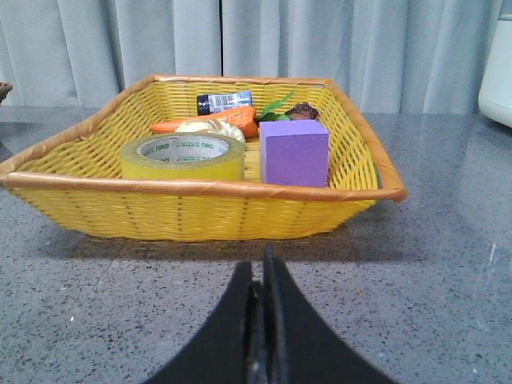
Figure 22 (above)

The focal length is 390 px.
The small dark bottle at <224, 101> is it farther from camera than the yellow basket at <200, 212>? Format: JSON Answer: {"answer": true}
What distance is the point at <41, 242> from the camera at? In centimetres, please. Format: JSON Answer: {"answer_cm": 31.9}
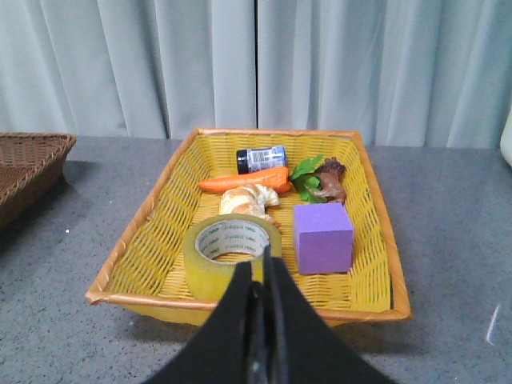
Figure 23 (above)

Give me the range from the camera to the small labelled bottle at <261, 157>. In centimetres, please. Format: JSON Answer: {"answer_cm": 62.7}
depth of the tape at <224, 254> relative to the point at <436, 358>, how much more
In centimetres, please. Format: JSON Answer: {"answer_cm": 12.0}
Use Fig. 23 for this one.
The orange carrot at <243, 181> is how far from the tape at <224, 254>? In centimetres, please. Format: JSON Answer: {"answer_cm": 13.8}
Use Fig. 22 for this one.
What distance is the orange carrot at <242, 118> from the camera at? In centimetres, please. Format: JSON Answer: {"answer_cm": 52.3}
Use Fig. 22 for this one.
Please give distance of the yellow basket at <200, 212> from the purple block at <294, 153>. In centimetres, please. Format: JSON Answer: {"answer_cm": 11.9}
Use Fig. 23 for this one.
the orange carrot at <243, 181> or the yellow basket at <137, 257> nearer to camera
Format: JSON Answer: {"answer": "yellow basket"}
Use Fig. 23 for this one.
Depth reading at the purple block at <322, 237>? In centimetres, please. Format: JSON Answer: {"answer_cm": 43.3}
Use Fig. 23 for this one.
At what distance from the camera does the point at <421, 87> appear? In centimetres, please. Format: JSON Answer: {"answer_cm": 73.6}
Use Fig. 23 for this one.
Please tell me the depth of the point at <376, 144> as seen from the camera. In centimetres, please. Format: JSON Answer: {"answer_cm": 80.7}
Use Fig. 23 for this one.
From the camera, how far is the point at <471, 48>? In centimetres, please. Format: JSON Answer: {"answer_cm": 69.7}
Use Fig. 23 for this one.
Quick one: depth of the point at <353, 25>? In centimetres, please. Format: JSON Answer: {"answer_cm": 69.8}
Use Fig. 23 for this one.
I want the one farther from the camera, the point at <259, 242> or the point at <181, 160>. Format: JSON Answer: {"answer": "point at <181, 160>"}
